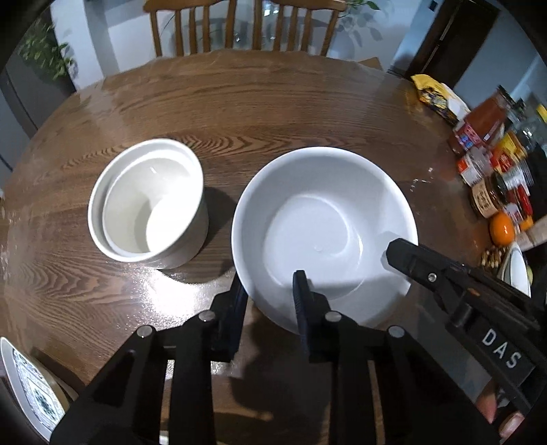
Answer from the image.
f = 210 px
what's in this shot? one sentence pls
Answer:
A black gripper reaches toward a white cup on a dark wooden table, with another white cup beside it and bottles and other clutter along the right side.
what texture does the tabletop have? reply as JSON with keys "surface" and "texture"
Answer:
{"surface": "tabletop", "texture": "wood grain"}
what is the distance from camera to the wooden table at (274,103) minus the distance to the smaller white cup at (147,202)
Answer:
86 millimetres.
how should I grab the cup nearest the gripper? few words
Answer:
Gently, by the rim or sides.
